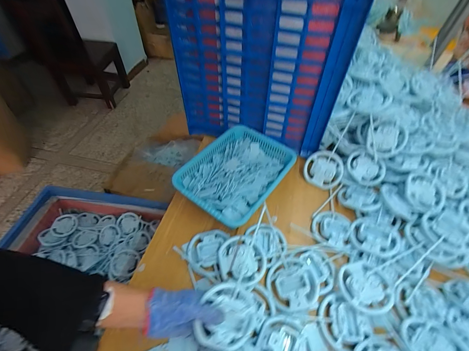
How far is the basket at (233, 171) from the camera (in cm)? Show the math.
Opposite edges: (263, 134), (202, 210)
True size ≈ 26.0 cm
Size in pixels = sqrt((263 - 202)^2 + (210 - 134)^2) = 97 px
Focal length ≈ 240 px
Distance = focal length * true size / size in pixels = 240 * 26.0 / 97 = 64.3 cm
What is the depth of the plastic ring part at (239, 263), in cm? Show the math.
Opposite edges: (242, 235), (242, 283)
True size ≈ 10.3 cm
Size in pixels = 283 - 235 = 48 px
Distance = focal length * true size / size in pixels = 240 * 10.3 / 48 = 51.5 cm
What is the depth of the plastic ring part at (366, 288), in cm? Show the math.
Opposite edges: (343, 265), (388, 311)
True size ≈ 13.0 cm
Size in pixels = sqrt((388 - 343)^2 + (311 - 265)^2) = 64 px
Distance = focal length * true size / size in pixels = 240 * 13.0 / 64 = 48.8 cm
